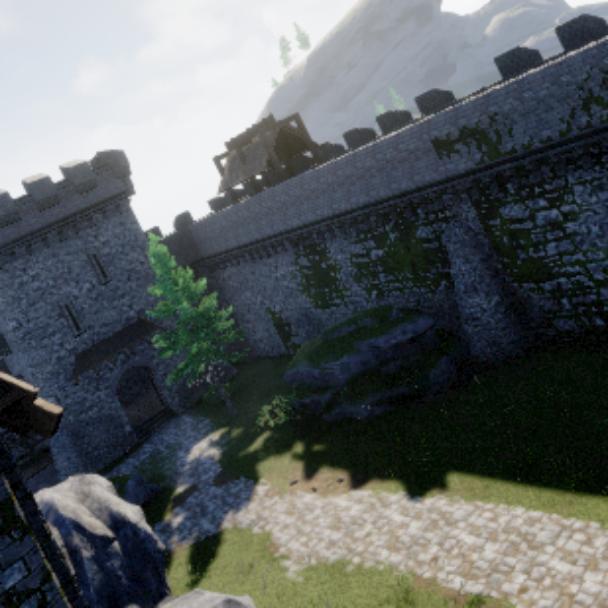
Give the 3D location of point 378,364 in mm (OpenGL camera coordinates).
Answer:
(3235, -2384, -28631)

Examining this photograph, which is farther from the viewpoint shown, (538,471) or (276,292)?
(276,292)

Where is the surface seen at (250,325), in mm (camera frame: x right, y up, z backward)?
(-3841, -1169, -46183)

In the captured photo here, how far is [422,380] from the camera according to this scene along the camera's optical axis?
2738 centimetres

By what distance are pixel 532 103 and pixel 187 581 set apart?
65.1 ft

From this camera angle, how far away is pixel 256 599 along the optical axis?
20067 millimetres

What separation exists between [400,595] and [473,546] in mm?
2233

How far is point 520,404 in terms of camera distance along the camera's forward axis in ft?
76.2

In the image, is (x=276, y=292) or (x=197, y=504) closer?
(x=197, y=504)

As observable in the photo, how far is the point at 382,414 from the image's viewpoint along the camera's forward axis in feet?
89.9

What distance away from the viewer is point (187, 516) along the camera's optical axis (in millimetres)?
27390

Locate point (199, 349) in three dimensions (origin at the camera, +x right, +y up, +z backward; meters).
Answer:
(-5.53, -2.09, -34.21)

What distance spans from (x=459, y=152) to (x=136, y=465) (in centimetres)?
2410

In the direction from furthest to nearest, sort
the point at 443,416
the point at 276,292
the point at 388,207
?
the point at 276,292
the point at 388,207
the point at 443,416

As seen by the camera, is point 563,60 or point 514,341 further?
point 514,341

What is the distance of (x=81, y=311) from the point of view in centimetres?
3914

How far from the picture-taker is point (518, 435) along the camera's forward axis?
2160cm

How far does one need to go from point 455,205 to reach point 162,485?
61.7 ft

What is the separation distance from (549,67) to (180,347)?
2300 centimetres

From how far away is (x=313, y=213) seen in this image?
109 feet

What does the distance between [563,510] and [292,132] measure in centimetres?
2492

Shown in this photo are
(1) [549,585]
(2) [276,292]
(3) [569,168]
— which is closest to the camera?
(1) [549,585]

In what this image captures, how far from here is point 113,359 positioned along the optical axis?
40084 mm
